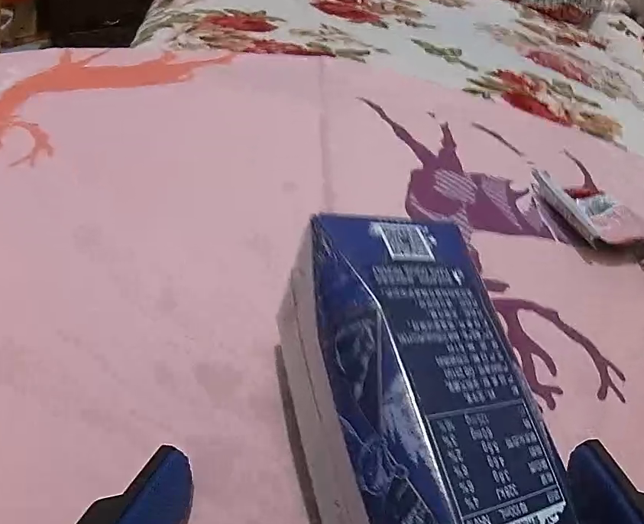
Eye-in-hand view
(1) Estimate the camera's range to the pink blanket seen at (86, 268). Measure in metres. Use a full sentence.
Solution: The z-distance from the camera to the pink blanket seen at (86, 268) is 0.165 metres.
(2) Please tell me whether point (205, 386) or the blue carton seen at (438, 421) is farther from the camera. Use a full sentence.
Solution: Between point (205, 386) and the blue carton seen at (438, 421), the object deeper in the scene is point (205, 386).
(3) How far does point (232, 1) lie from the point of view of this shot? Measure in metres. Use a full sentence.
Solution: From the look of it, point (232, 1) is 0.682 metres from the camera.
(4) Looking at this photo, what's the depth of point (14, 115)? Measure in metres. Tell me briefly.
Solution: Measured from the camera, point (14, 115) is 0.246 metres away.
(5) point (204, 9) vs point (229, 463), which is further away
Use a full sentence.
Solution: Of point (204, 9) and point (229, 463), the more distant from the viewpoint is point (204, 9).
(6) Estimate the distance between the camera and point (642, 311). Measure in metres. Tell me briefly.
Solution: The z-distance from the camera to point (642, 311) is 0.202 metres.
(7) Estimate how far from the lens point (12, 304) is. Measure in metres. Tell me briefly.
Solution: Point (12, 304) lies at roughly 0.148 metres from the camera.
